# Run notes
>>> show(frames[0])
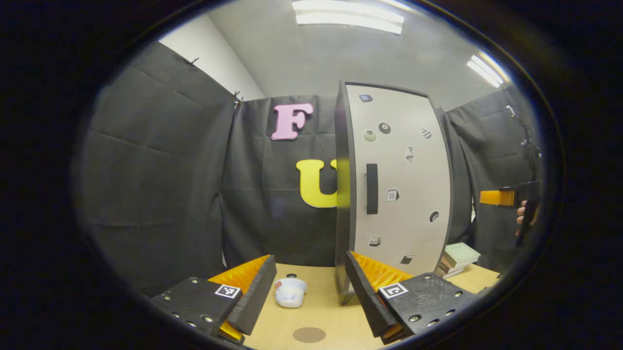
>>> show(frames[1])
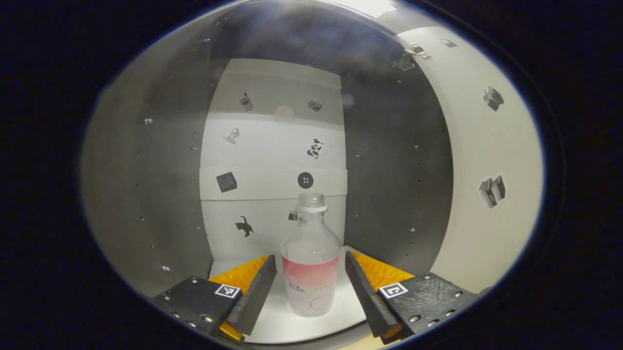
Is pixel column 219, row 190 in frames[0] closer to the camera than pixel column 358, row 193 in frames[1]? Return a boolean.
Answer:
false
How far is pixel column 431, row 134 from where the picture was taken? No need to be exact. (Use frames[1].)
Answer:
~185 millimeters
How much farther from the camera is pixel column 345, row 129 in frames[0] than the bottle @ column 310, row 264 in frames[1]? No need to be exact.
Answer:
344 millimeters
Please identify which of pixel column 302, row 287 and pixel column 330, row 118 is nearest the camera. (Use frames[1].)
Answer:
pixel column 302, row 287
